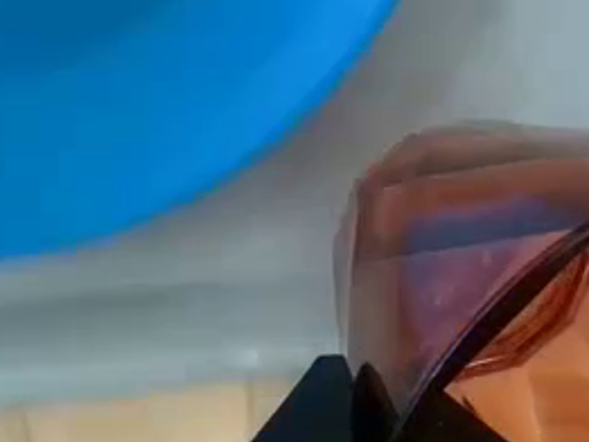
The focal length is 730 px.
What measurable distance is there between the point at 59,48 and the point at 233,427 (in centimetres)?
11.7

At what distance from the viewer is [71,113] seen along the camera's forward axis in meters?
0.181

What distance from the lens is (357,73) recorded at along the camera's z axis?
20.2cm

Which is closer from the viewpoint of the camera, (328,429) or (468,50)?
(328,429)

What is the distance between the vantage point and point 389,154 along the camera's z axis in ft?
0.666

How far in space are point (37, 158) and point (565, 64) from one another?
5.78 inches

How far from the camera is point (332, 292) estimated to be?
195 mm

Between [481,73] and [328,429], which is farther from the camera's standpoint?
[481,73]

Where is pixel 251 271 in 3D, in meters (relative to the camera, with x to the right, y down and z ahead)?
(-0.012, 0.015, 0.207)

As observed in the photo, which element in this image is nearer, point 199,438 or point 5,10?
point 5,10

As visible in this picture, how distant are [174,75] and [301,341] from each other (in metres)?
0.076

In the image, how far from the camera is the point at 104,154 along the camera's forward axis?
18.2 cm

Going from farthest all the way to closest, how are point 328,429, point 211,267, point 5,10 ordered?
1. point 211,267
2. point 5,10
3. point 328,429

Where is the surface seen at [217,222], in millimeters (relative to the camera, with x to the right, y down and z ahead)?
(-21, 1, 204)

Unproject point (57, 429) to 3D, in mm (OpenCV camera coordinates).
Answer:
(-68, 60, 207)

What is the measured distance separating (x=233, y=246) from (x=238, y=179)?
0.062ft

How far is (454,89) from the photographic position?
0.207m

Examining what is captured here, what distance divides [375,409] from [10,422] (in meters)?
0.152

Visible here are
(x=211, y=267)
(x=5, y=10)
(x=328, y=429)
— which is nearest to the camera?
(x=328, y=429)

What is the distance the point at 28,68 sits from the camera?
0.180m

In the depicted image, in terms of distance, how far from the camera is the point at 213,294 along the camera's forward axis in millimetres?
198

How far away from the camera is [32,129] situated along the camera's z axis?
0.180 m

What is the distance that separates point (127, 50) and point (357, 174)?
0.230 ft
